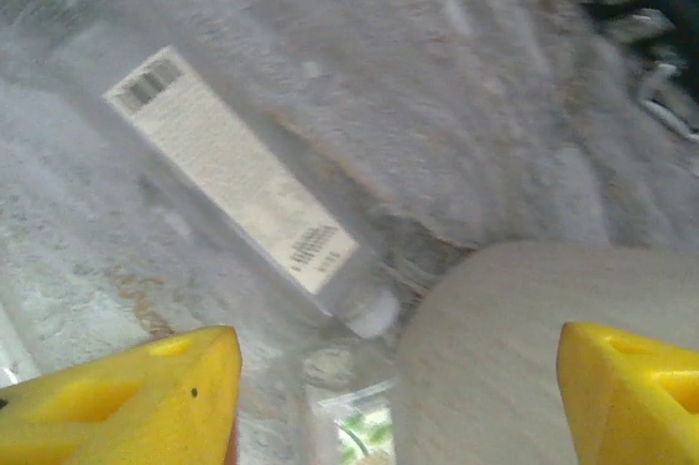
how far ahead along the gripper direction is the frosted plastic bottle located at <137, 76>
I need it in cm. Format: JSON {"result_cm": 12.4}
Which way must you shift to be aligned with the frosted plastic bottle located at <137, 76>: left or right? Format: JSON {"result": "left"}
